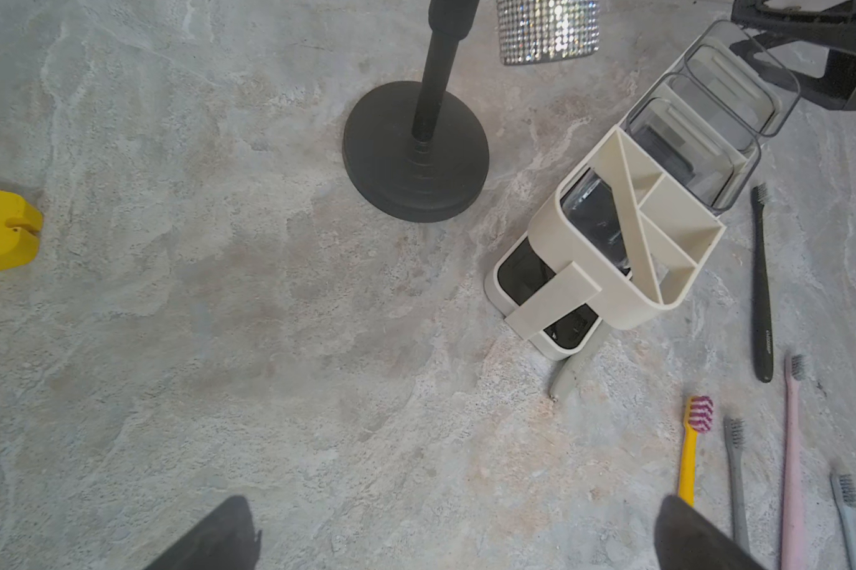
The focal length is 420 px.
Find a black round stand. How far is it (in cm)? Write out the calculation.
Location: (417, 180)
Edge pixels: (345, 128), (485, 177)
Size in the image = sqrt((485 - 345)**2 + (177 - 128)**2) = 148 px
Real size ~ 10.8 cm
Distance from the camera = focal length * real size / size in the image = 420 * 10.8 / 148 = 30.6 cm
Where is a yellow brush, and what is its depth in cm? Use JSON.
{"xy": [699, 411], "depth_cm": 29.2}
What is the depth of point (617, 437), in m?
0.285
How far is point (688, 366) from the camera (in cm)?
31.8
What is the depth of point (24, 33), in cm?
28.3
